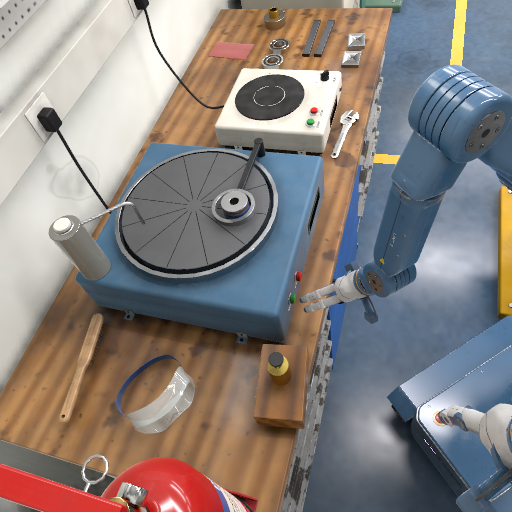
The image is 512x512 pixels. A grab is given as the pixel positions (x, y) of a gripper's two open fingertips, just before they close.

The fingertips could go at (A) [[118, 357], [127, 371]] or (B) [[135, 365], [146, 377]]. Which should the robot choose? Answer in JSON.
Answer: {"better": "B", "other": "misses"}

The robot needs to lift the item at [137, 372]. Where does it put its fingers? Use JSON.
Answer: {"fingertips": [[135, 365], [145, 379]]}

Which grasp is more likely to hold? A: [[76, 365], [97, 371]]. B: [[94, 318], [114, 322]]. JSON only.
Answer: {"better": "A", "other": "off_balance"}

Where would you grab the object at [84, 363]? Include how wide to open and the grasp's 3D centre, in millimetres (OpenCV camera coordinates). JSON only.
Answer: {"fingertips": [[76, 360], [103, 359]], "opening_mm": 70, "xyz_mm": [-403, 251, 1125]}

